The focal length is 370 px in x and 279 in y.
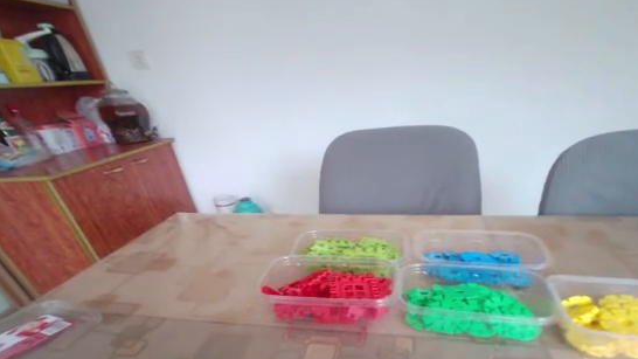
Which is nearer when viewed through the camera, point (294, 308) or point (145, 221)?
point (294, 308)

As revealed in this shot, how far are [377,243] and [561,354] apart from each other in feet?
0.91

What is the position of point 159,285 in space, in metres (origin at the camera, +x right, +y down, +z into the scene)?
(-0.235, 0.205, 0.514)

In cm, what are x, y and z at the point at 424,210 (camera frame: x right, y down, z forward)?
(28.5, 11.3, 99.1)

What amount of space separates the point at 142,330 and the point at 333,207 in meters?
0.69

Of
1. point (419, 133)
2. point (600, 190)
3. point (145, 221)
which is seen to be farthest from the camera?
point (145, 221)

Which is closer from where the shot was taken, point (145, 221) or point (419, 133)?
point (419, 133)

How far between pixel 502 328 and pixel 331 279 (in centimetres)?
19.4

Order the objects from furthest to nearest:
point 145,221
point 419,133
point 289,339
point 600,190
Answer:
point 145,221
point 419,133
point 600,190
point 289,339

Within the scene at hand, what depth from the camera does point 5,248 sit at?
4.775ft

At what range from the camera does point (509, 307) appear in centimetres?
36.3

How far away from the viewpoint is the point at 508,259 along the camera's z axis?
47.7 cm

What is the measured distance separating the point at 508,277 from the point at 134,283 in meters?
0.53

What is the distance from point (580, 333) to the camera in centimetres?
31.4

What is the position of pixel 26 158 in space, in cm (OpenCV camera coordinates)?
(-108.9, -9.2, 145.5)

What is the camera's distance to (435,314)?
14.17 inches

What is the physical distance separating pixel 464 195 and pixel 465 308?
0.63 meters

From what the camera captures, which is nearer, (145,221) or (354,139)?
(354,139)

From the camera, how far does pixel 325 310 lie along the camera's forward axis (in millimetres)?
374

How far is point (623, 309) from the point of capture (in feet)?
1.07

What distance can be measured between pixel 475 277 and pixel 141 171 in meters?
1.61

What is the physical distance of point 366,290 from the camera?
0.38 m

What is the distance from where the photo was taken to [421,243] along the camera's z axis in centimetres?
51.0
